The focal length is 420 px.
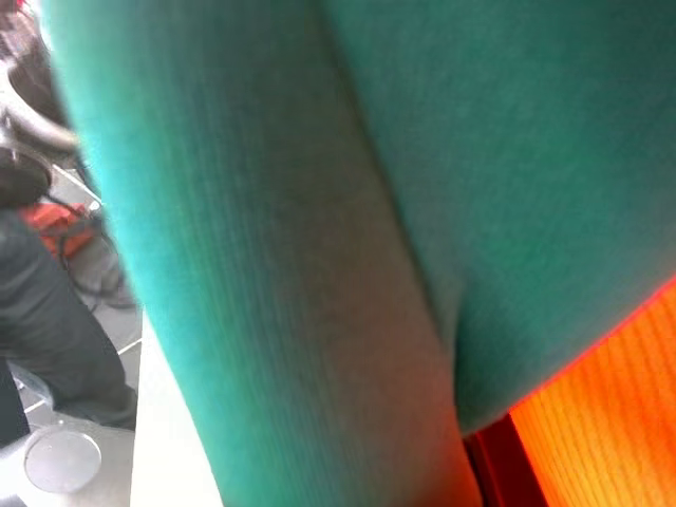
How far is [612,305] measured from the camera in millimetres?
63

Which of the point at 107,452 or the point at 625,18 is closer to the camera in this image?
the point at 625,18

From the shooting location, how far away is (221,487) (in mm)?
62

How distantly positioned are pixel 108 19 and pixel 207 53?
12mm

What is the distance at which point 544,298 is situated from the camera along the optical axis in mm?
61

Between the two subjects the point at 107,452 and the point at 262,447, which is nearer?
the point at 262,447

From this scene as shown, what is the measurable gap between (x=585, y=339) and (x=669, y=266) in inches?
0.62

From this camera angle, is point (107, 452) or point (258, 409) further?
point (107, 452)

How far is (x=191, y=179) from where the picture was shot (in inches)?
1.98

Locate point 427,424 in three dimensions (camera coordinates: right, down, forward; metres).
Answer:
(0.014, 0.025, 0.060)

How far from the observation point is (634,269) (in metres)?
0.061

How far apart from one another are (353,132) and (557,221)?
3.0 cm

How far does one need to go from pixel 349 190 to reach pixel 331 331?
0.018 m

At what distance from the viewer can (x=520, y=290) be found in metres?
0.060

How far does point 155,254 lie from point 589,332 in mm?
65

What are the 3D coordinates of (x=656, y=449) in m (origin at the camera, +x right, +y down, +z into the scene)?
(0.057, 0.034, 0.072)

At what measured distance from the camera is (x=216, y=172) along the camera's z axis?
50mm

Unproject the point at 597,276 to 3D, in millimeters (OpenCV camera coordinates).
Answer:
(39, 3, 60)

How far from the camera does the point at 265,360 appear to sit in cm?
5.4

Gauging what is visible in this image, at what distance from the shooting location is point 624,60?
2.03 inches

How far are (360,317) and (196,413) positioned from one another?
0.028 m
